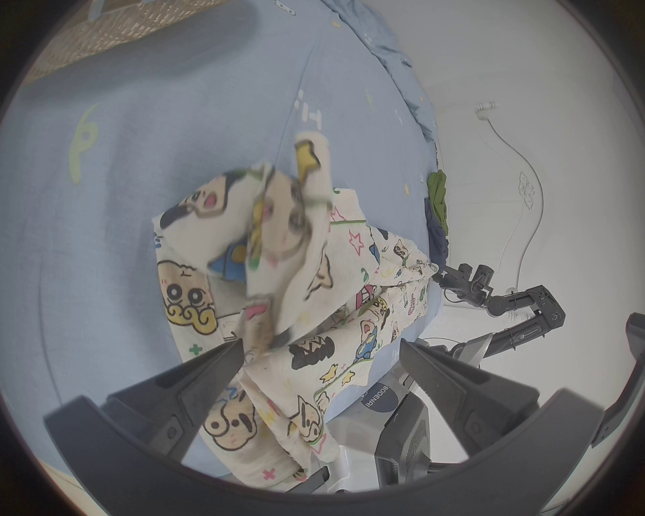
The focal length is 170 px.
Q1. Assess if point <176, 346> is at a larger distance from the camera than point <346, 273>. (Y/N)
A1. N.

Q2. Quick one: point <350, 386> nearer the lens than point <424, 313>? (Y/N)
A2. Y.

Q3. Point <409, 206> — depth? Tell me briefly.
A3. The estimated depth of point <409, 206> from the camera is 40 centimeters.

